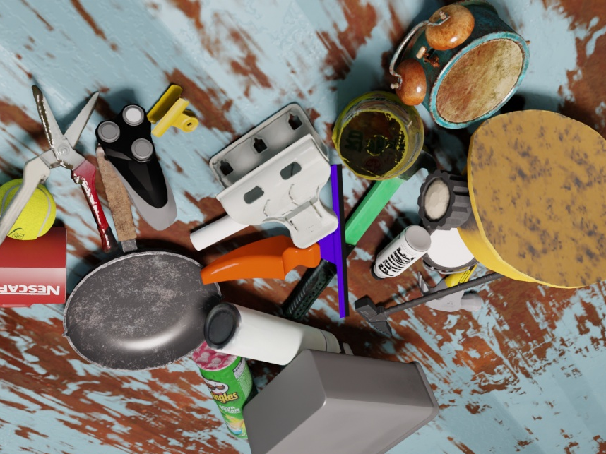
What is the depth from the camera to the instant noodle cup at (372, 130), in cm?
67.8
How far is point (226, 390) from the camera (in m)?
0.967
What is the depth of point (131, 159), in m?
0.658
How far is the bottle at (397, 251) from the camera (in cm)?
87.8
